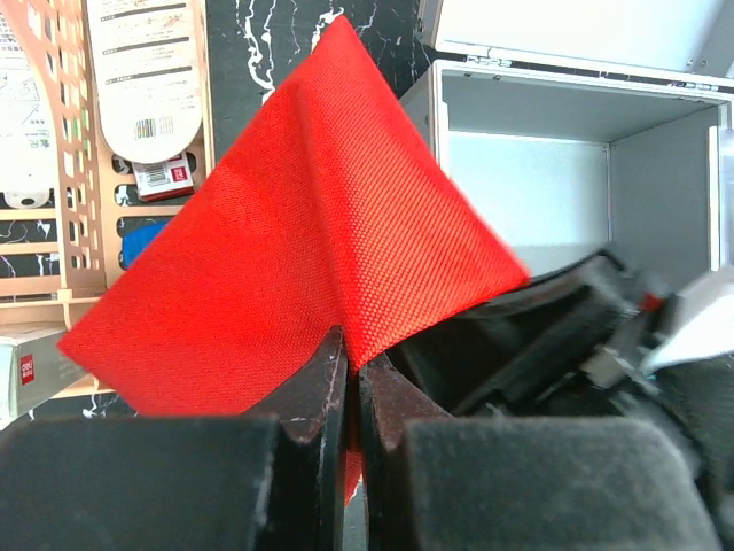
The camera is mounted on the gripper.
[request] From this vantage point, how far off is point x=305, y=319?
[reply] 15.4 centimeters
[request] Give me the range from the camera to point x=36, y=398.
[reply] 21.3 centimeters
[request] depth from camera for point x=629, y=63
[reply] 34.2 centimeters
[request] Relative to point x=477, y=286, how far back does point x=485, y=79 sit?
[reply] 14.2 centimeters
